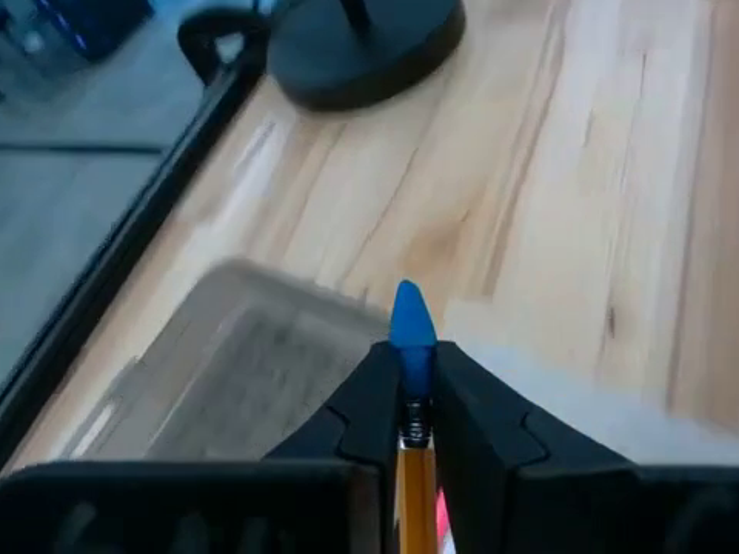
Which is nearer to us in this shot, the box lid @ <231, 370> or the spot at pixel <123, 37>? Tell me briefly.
Going with the box lid @ <231, 370>.
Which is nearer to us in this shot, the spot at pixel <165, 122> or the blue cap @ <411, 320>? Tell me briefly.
Going with the blue cap @ <411, 320>.
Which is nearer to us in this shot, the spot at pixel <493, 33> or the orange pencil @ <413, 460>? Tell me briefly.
Going with the orange pencil @ <413, 460>.
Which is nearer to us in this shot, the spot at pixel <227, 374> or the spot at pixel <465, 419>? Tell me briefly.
Going with the spot at pixel <465, 419>.
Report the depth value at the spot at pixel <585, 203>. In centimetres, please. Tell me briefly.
Approximately 24.5 cm.
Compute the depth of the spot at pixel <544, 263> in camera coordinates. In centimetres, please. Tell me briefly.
23.6 cm or so.
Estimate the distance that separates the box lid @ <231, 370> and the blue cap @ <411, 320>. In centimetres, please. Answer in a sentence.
I get 17.9 cm.
